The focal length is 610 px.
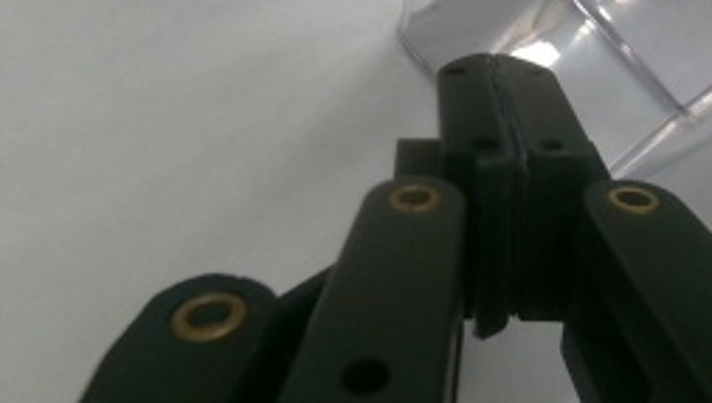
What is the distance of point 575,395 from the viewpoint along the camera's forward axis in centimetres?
11.4

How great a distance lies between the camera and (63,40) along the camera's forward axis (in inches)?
5.11

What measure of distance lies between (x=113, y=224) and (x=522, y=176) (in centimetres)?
7.7

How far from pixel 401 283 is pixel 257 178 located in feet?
0.209

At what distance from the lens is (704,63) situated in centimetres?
13.7

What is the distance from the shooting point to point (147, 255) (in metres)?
0.119

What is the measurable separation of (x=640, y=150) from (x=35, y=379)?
0.125m

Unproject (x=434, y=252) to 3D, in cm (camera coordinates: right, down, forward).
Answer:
(0.9, 0.6, 7.0)

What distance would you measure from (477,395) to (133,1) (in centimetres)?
10.5

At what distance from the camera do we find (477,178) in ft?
0.275

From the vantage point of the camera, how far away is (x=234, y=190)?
123mm

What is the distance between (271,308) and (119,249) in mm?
62

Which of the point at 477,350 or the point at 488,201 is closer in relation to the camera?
the point at 488,201

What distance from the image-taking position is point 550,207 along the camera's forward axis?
8.3cm

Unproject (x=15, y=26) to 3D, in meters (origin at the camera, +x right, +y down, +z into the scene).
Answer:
(-0.067, -0.035, 0.130)

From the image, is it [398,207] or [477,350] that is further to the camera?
[477,350]

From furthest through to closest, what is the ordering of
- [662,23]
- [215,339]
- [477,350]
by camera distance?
[662,23] → [477,350] → [215,339]

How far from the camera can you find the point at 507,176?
0.082 metres

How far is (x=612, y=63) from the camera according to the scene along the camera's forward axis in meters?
0.136

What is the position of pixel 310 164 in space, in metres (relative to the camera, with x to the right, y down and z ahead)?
(-0.008, -0.007, 0.124)

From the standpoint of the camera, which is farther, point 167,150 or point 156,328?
point 167,150

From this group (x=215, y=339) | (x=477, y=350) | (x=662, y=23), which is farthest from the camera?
(x=662, y=23)

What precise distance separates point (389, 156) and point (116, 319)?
0.058 metres
